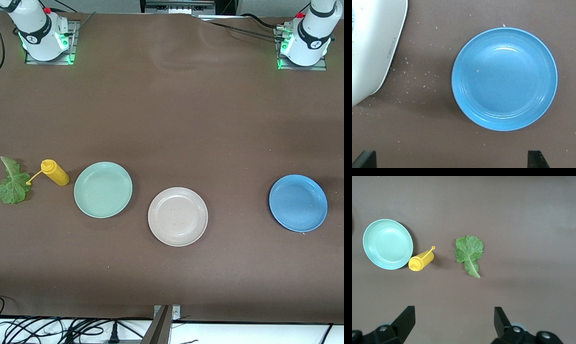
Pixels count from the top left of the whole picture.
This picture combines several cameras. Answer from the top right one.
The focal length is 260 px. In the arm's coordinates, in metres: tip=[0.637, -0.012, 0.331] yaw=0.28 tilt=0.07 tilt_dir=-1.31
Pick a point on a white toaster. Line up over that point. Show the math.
White toaster: at (374, 24)
Where the gripper would land: (464, 64)
Error right in the picture ≈ -0.114 m
Error up in the picture ≈ 0.082 m
Picture right, in the arm's axes = (cos(yaw), sin(yaw)) = (cos(0.28), sin(0.28)) = (0.961, 0.276)
Picture up, in the arm's axes = (-sin(yaw), cos(yaw)) = (-0.276, 0.961)
Move = error right · picture right + error up · picture up = -0.114 · (0.961, 0.276) + 0.082 · (-0.276, 0.961) = (-0.132, 0.047) m
Target = tip + move = (0.637, -0.012) + (-0.132, 0.047) = (0.505, 0.035) m
Length of the move = √((-0.132)² + 0.047²) = 0.140 m
Lined up before moving (within 0.02 m)? 0.140 ≥ 0.02, so no
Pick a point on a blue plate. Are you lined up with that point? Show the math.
Blue plate: at (505, 78)
Where the gripper would land: (464, 64)
Error right in the picture ≈ 0.079 m
Error up in the picture ≈ -0.031 m
Picture right, in the arm's axes = (cos(yaw), sin(yaw)) = (cos(0.28), sin(0.28)) = (0.961, 0.276)
Picture up, in the arm's axes = (-sin(yaw), cos(yaw)) = (-0.276, 0.961)
Move = error right · picture right + error up · picture up = 0.079 · (0.961, 0.276) + (-0.031) · (-0.276, 0.961) = (0.084, -0.008) m
Target = tip + move = (0.637, -0.012) + (0.084, -0.008) = (0.721, -0.020) m
Length of the move = √(0.084² + (-0.008)²) = 0.084 m
Lined up (within 0.02 m)? 0.084 ≥ 0.02, so no
